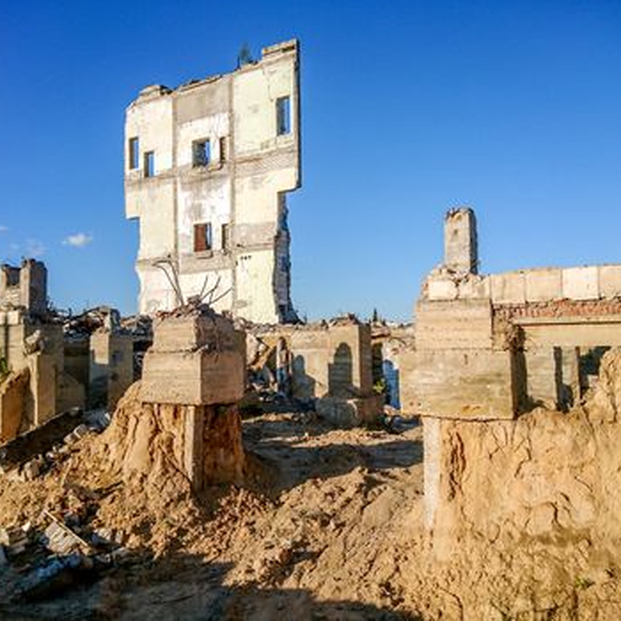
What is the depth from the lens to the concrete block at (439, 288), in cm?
618.6
